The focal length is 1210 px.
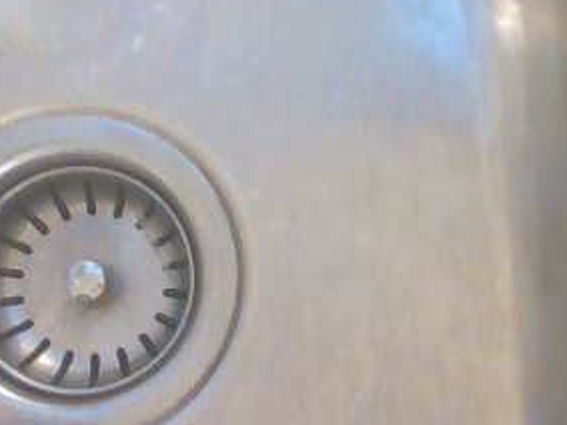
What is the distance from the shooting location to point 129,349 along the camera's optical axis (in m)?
0.34

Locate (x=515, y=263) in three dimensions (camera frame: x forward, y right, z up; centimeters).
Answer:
(33.1, 6.4, -1.4)

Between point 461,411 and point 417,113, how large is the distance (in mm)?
84

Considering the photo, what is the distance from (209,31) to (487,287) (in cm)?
10.6

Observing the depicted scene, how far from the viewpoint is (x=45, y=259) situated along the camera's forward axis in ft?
1.12

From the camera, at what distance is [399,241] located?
13.20 inches

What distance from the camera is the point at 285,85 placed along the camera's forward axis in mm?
342

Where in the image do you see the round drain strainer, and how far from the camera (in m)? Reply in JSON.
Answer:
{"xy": [79, 279], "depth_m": 0.340}

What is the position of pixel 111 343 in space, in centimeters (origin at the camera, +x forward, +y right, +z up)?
(33.8, -4.7, -3.6)

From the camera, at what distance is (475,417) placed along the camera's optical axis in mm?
329

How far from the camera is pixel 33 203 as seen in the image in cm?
34.4

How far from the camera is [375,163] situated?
0.34 meters

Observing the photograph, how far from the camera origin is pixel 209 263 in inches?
13.25

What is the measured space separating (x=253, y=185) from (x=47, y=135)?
2.31 inches

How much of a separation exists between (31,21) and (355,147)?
97 mm
